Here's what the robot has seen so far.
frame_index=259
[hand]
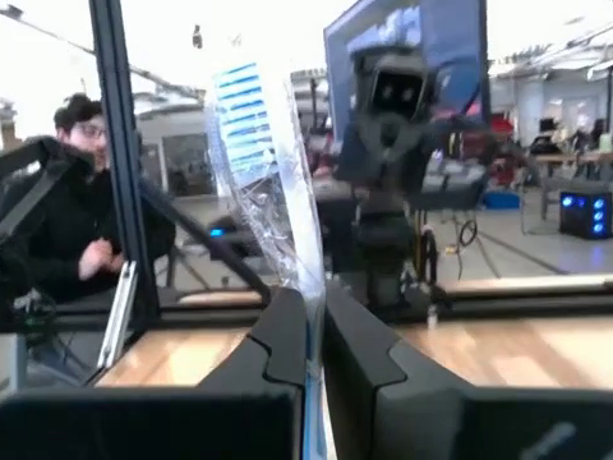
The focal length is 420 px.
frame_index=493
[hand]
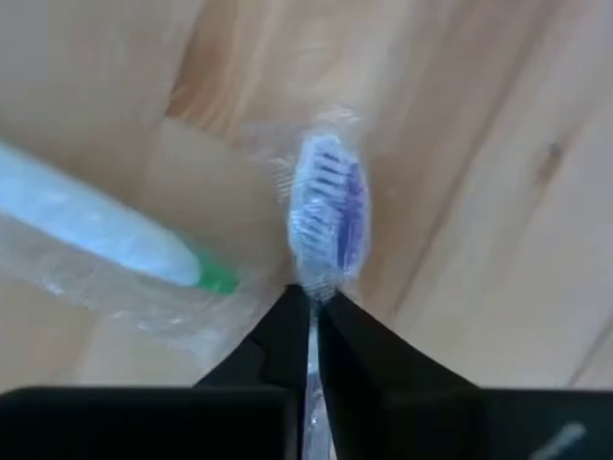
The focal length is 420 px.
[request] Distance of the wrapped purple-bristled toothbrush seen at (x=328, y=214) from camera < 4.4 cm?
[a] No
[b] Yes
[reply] [a] No
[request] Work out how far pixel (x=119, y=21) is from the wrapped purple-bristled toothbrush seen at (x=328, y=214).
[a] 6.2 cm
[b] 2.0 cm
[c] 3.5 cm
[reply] [a] 6.2 cm
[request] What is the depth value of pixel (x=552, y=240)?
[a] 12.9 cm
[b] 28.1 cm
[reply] [a] 12.9 cm
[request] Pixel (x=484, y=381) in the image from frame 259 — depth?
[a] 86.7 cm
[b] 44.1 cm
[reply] [b] 44.1 cm
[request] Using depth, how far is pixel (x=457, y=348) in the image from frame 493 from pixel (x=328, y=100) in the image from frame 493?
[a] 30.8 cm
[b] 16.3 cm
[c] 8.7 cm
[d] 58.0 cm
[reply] [c] 8.7 cm
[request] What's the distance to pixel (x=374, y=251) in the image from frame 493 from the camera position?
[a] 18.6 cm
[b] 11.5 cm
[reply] [b] 11.5 cm
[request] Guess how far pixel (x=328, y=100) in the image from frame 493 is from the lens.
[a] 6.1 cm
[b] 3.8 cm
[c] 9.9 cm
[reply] [c] 9.9 cm
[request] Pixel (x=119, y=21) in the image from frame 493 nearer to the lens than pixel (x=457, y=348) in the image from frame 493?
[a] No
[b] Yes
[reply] [b] Yes
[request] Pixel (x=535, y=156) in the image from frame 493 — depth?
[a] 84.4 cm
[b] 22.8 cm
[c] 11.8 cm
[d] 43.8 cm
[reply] [c] 11.8 cm
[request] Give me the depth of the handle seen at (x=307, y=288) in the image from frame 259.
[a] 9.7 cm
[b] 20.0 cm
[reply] [a] 9.7 cm
